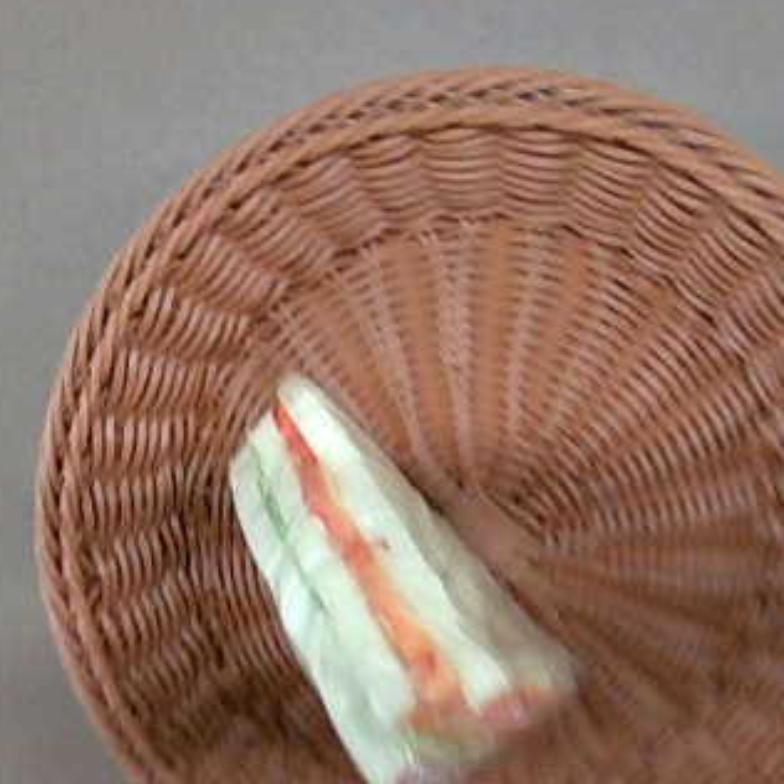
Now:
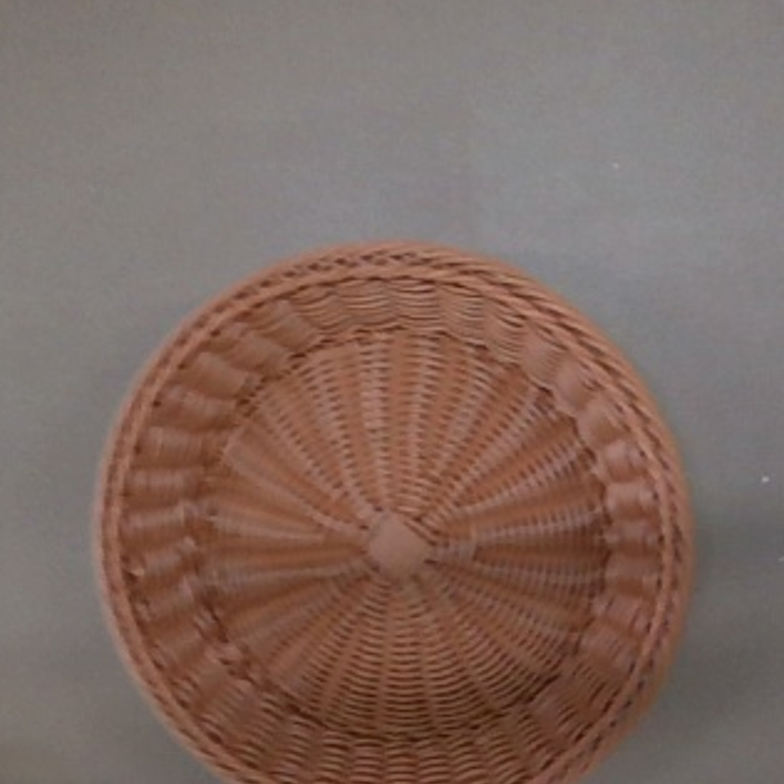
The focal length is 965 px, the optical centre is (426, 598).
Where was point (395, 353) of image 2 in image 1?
[493, 254]
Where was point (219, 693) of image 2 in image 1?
[216, 741]
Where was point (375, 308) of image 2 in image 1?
[473, 182]
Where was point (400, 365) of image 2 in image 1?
[497, 273]
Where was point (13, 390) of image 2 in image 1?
out of view
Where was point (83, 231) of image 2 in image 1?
[15, 48]
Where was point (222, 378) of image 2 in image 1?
[234, 280]
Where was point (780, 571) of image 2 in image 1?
out of view
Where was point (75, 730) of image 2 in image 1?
[0, 782]
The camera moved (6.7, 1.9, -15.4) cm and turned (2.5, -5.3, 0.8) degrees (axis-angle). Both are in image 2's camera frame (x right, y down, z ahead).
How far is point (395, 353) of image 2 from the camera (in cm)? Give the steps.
Match in image 1: (493, 254)
Lens distortion: small
Corrected for the turn = (493, 254) rotated by (-2.5, 5.3, -0.8) degrees = (577, 296)
Disparity in x = 577 - 395 = 182 px
Pixels from centre = 577 - 426 = 151 px
Depth = (focal length · move right - pixels from centre · move ahead) / disparity = (965 · 6.7 - 151 · (-15.4)) / 182 = (6465.5 - (-2325.4)) / 182 = 8790.9 / 182 = 48.3 cm
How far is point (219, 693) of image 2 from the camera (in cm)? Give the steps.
Match in image 1: (216, 741)
Lens distortion: small
Corrected for the turn = (216, 741) rotated by (-2.5, 5.3, -0.8) degrees = (309, 784)
Disparity in y = 784 - 693 = 91 px
Pixels from centre = 784 - 598 = 186 px
Depth = (focal length · move down - pixels from centre · move ahead) / disparity = (965 · 1.9 - 186 · (-15.4)) / 91 = (1833.5 - (-2864.4)) / 91 = 4697.9 / 91 = 51.6 cm
